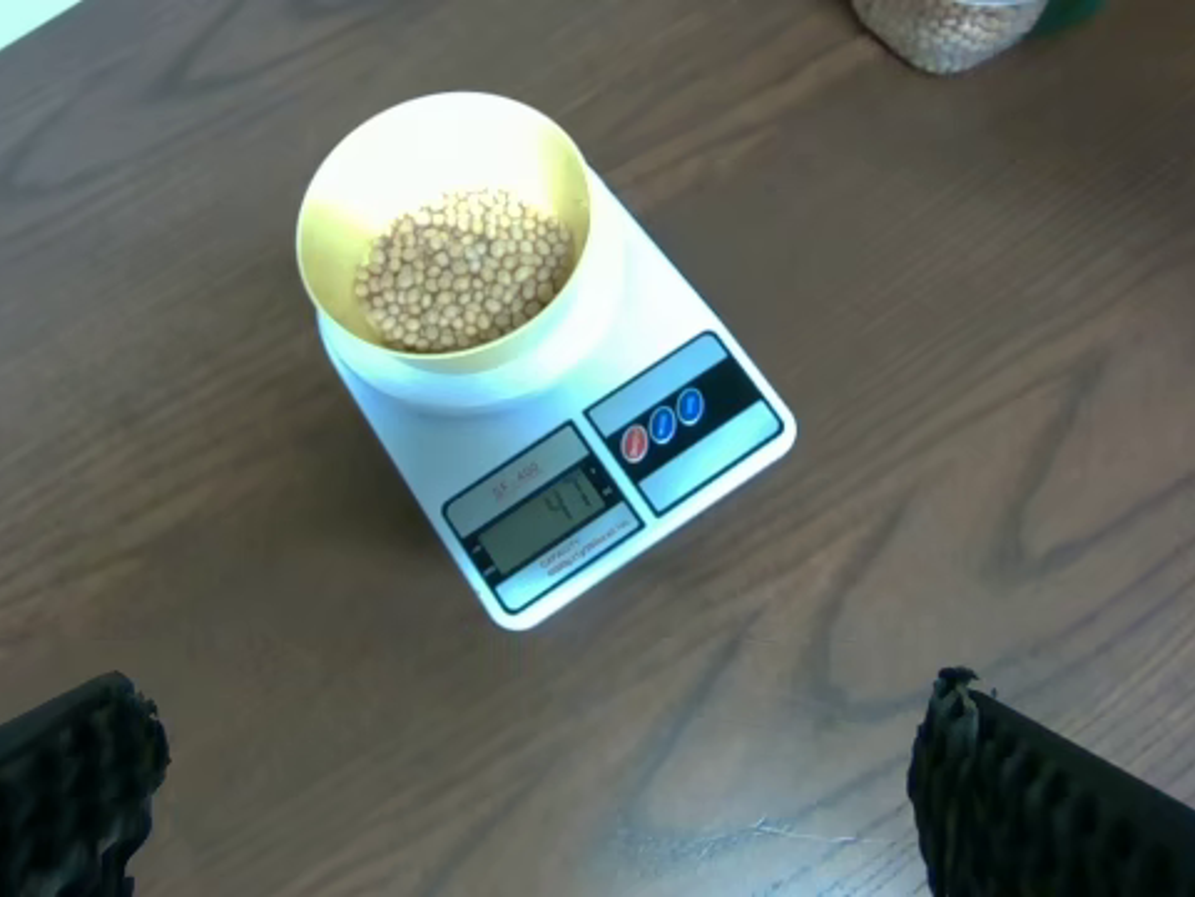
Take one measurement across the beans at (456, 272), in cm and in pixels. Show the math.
Actual size ~ 9.4 cm
Endpoints: (365, 316), (563, 222)
Apparent size = sqrt((563 - 365)**2 + (316 - 222)**2) = 219 px
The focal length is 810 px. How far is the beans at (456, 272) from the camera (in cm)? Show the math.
Depth = focal length * actual size / apparent size = 810 * 9.4 / 219 = 34.8 cm
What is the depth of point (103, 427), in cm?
39.8
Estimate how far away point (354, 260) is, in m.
0.351
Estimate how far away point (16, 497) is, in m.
0.391
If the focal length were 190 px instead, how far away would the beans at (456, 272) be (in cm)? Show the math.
Depth = focal length * actual size / apparent size = 190 * 9.4 / 219 = 8.2 cm
